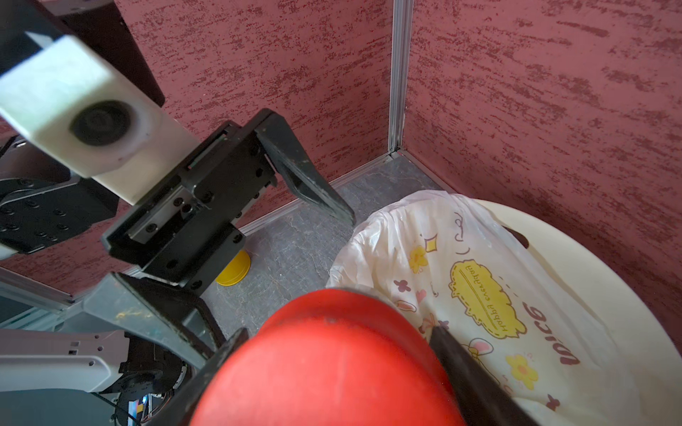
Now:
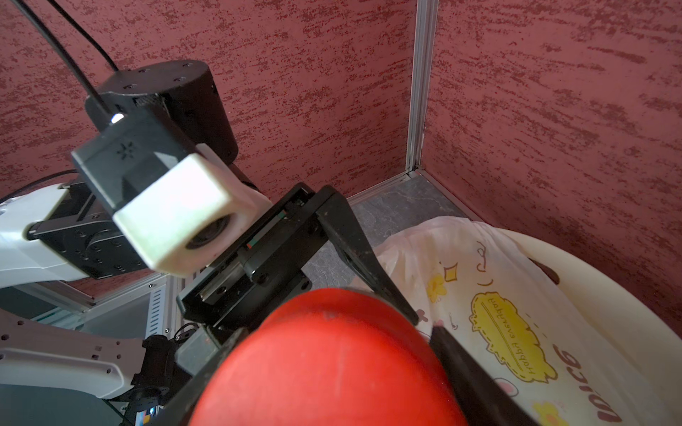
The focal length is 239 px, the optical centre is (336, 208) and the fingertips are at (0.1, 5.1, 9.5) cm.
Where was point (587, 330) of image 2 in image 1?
[551, 286]
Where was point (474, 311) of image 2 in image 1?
[453, 279]
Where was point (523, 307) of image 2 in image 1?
[497, 271]
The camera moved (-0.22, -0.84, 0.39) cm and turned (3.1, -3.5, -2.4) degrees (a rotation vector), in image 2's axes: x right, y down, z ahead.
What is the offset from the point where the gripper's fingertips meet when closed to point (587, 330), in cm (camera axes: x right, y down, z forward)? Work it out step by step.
Same point in image 1: (551, 286)
Lens distortion: small, but non-square pixels can throw off triangulation
Estimated depth ≈ 21.4 cm
Right of the camera ≈ 22.5 cm
Down from the camera ≈ 10.2 cm
From the fingertips = (right, down, depth) − fingertips = (22.5, 10.2, 21.4) − (0.1, 5.1, 9.5) = (22.4, 5.1, 11.9) cm
If I closed now, would that point be between the fingertips? no
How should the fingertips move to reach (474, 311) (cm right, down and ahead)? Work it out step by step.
Same point in image 1: (453, 279)
Lens distortion: small, but non-square pixels can throw off triangulation
Estimated depth ≈ 29.2 cm
Right of the camera ≈ 16.8 cm
Down from the camera ≈ 11.7 cm
From the fingertips = (right, down, depth) − fingertips = (16.8, 11.7, 29.2) − (0.1, 5.1, 9.5) = (16.7, 6.6, 19.7) cm
If I closed now, would that point be between the fingertips? no
